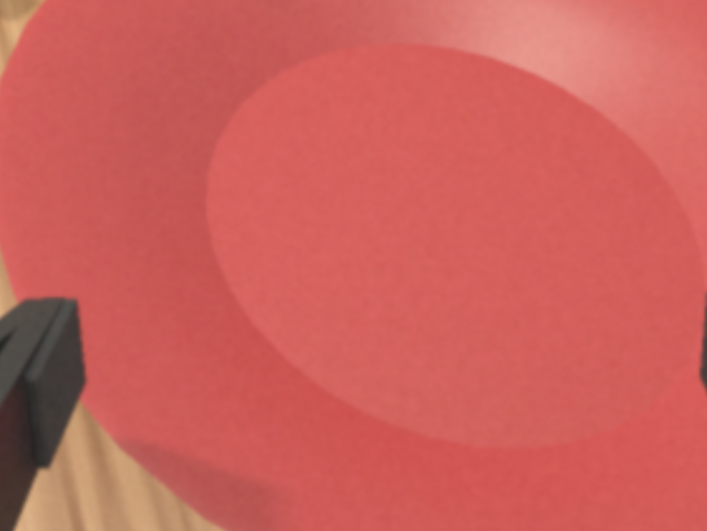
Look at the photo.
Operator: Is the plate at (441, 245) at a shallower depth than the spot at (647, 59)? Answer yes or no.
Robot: yes
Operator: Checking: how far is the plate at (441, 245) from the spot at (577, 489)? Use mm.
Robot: ~50 mm
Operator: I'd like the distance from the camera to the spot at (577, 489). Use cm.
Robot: ~18.4 cm
